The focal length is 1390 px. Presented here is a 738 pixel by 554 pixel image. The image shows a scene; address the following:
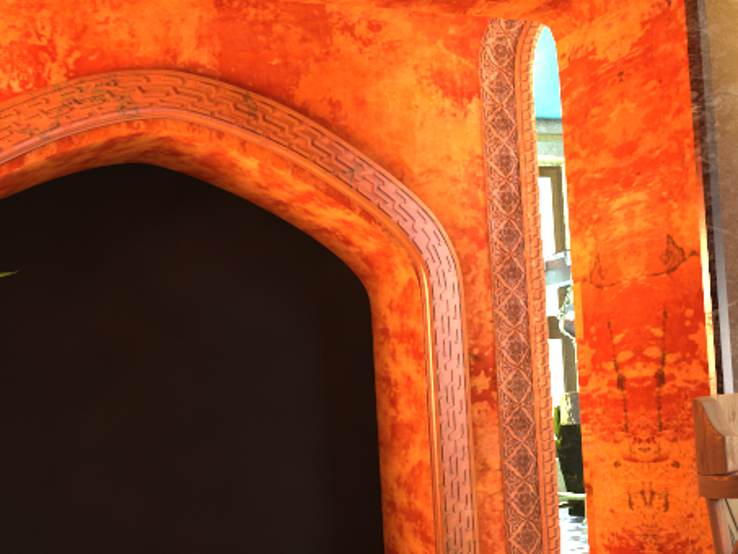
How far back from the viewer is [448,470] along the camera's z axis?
759 centimetres

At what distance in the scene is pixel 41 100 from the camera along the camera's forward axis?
23.8 feet

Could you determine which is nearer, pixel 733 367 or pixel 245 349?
pixel 733 367

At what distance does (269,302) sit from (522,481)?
1733 mm

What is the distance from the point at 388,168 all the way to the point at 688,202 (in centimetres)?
315

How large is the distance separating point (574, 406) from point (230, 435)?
603 centimetres

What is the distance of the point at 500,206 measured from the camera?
784 centimetres

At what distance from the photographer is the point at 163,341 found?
320 inches

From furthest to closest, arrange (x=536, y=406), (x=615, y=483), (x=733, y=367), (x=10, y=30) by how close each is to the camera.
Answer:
(x=536, y=406), (x=10, y=30), (x=615, y=483), (x=733, y=367)

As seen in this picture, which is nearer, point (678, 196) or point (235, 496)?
point (678, 196)

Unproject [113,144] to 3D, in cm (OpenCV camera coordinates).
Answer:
(-116, -63, 750)

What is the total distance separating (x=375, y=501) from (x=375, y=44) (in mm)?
2562

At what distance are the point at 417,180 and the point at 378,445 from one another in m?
1.61

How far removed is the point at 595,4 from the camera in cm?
534

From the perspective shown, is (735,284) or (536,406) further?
(536,406)

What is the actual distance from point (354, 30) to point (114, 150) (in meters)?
1.29

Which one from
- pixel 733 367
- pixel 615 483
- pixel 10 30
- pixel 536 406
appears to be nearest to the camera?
pixel 733 367

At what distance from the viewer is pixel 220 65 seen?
24.7 ft

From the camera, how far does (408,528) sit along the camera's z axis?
793 centimetres

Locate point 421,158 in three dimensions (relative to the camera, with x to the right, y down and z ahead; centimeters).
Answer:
(26, -63, 777)

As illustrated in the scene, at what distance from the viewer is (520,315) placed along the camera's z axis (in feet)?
25.6

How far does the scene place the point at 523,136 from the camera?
25.9ft

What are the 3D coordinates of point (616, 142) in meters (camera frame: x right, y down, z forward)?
(0.88, -0.51, 5.24)
